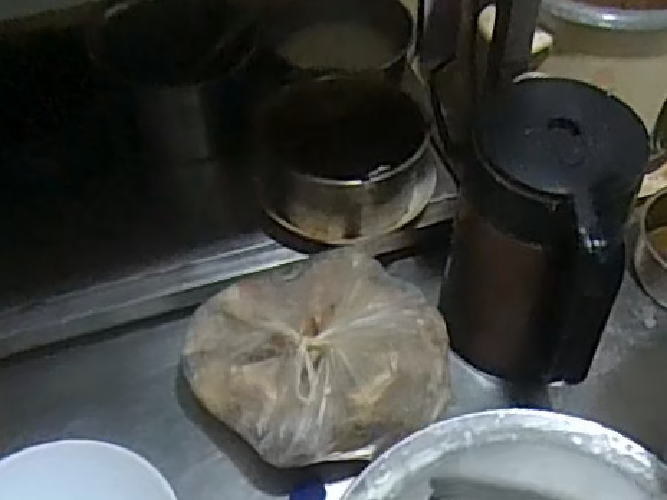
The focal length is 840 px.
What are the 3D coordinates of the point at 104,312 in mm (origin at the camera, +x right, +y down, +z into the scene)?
(-208, 57, 772)

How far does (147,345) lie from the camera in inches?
30.21

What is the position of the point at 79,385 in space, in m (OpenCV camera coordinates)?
(-0.225, 0.121, 0.757)

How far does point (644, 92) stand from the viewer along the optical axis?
0.803m

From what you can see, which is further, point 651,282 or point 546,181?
point 651,282

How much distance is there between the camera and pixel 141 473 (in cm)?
64.1

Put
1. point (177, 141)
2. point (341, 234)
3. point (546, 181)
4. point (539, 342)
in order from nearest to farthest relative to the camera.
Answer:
point (546, 181) → point (539, 342) → point (341, 234) → point (177, 141)

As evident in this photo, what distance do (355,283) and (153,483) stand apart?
21.8 cm

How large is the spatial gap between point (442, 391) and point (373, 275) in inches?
4.32

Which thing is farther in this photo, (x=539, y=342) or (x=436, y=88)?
(x=436, y=88)

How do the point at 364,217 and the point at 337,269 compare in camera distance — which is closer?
the point at 337,269

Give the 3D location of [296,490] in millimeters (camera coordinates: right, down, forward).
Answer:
(-30, 196, 684)

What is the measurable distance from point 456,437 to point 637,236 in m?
0.366

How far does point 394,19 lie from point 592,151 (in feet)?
1.353

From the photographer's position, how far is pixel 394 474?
54.8 cm

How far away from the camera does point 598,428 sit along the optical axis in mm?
563

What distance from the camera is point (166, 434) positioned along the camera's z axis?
735 millimetres

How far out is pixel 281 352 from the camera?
0.673 meters

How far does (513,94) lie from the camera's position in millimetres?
642

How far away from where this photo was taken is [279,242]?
787 millimetres

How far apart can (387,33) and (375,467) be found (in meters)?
0.574

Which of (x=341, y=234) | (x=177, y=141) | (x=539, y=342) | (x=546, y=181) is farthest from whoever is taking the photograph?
(x=177, y=141)

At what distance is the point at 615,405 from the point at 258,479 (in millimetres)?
333
